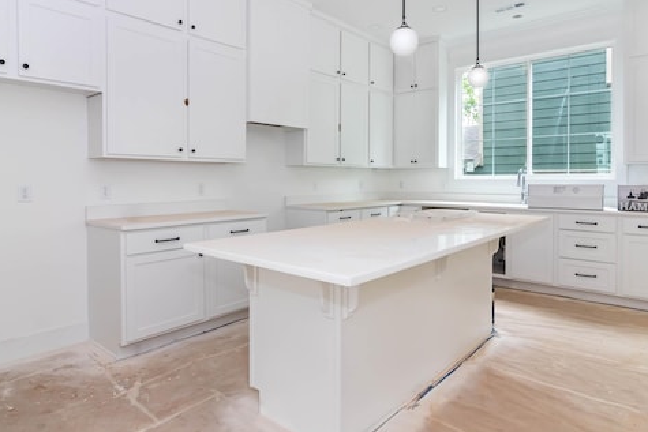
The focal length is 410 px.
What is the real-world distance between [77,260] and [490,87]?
459cm

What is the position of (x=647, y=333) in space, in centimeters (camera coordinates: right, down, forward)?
(241, 87, 296)

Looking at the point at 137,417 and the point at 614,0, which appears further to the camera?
the point at 614,0

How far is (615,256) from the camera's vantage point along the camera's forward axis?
351cm

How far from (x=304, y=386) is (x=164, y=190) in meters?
2.16

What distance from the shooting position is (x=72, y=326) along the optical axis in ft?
9.83

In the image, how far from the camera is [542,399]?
7.01 feet

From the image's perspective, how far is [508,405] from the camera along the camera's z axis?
210 centimetres

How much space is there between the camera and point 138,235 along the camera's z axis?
8.90 feet

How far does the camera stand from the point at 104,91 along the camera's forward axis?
2720 mm

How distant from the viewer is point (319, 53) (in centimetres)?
418

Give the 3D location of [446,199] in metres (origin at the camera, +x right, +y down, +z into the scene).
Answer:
(1.58, -0.22, 5.11)

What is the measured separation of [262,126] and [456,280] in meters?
2.42

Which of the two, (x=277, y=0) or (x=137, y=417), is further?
(x=277, y=0)

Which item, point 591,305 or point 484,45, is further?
point 484,45

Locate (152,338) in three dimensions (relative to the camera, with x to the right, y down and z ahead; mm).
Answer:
(-1161, 827, 2892)

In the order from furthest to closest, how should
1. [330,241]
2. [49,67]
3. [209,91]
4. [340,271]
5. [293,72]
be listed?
[293,72]
[209,91]
[49,67]
[330,241]
[340,271]

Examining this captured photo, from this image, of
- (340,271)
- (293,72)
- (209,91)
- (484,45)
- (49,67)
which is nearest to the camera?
(340,271)

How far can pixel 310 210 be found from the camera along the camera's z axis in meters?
4.11

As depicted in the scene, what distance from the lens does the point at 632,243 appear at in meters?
3.42

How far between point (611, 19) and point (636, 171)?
154 centimetres

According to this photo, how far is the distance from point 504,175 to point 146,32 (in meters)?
3.95

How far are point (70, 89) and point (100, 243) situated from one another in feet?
3.37
